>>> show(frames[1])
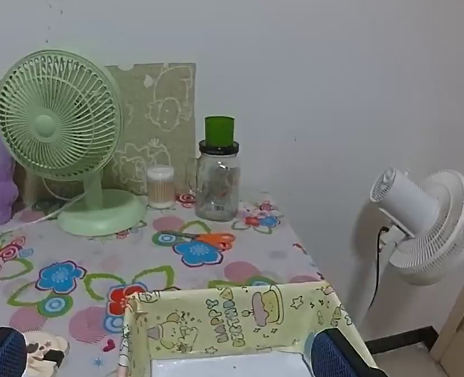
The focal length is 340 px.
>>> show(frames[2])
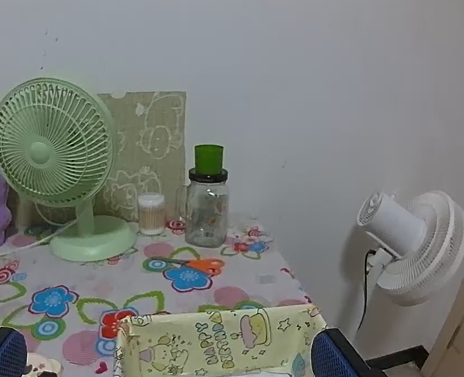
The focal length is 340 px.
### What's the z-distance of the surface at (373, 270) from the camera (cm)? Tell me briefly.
Looks like 76.9 cm.

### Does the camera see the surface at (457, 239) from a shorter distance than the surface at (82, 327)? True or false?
false

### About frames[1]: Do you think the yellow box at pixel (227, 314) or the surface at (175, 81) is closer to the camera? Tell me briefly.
Looks like the yellow box at pixel (227, 314).

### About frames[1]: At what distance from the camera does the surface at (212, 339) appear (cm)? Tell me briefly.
Somewhere near 31.5 cm.

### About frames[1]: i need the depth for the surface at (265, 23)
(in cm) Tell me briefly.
66.7 cm or so.

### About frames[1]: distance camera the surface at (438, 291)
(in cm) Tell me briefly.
Approximately 114.6 cm.

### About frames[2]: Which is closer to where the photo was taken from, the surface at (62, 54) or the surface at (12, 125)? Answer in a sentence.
The surface at (12, 125) is the nearer one.

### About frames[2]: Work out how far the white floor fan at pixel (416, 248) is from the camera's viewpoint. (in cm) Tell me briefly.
Approximately 71.0 cm.

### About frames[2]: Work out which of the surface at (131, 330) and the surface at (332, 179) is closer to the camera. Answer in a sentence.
The surface at (131, 330) is closest.

